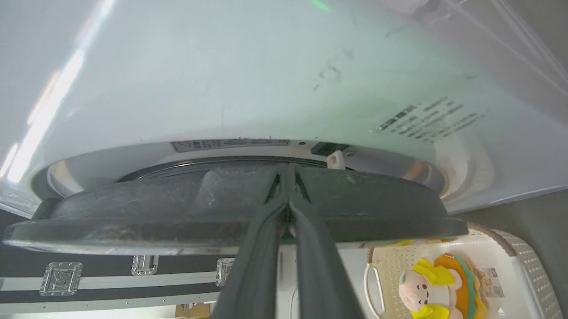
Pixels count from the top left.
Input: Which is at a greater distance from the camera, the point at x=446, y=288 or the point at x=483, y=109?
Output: The point at x=446, y=288
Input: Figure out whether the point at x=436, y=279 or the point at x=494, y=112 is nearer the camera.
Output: The point at x=494, y=112
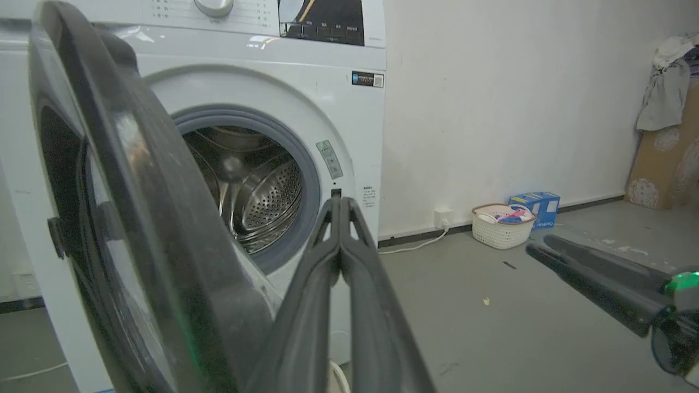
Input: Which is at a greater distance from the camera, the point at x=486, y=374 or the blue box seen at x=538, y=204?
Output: The blue box seen at x=538, y=204
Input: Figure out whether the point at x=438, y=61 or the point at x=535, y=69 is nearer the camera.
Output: The point at x=438, y=61
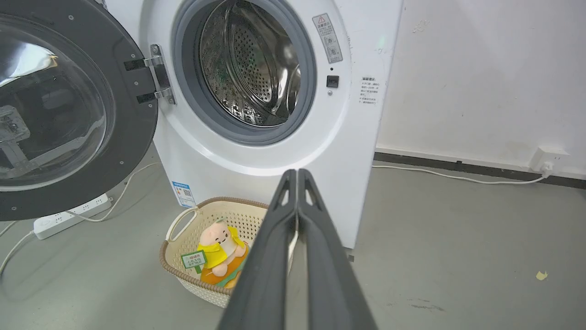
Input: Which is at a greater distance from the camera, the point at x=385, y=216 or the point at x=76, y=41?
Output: The point at x=385, y=216
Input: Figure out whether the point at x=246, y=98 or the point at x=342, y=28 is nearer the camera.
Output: The point at x=342, y=28
